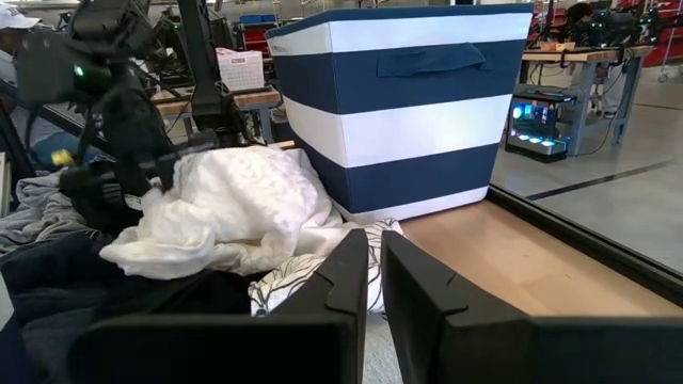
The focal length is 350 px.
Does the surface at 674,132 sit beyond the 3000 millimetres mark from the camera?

yes

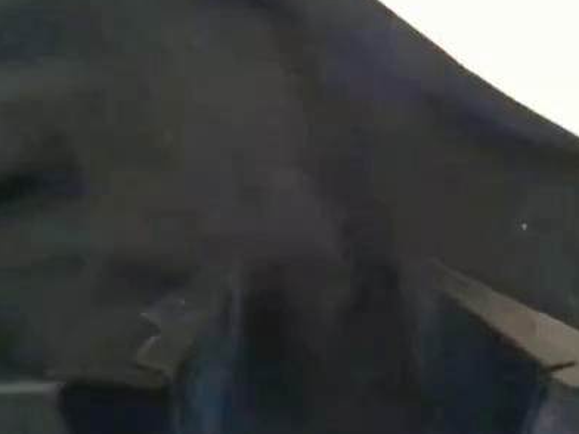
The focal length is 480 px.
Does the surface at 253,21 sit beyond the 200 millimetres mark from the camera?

no

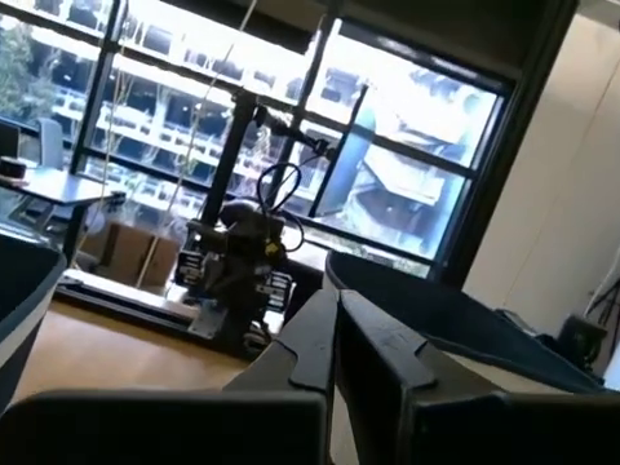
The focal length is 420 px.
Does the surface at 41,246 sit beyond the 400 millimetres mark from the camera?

no

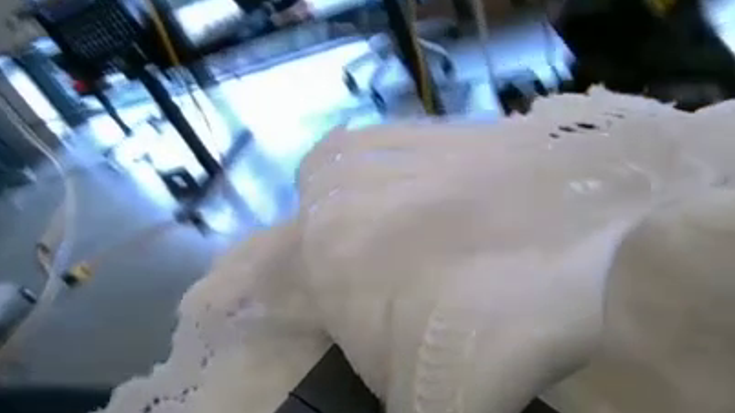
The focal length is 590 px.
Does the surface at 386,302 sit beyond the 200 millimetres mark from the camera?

no

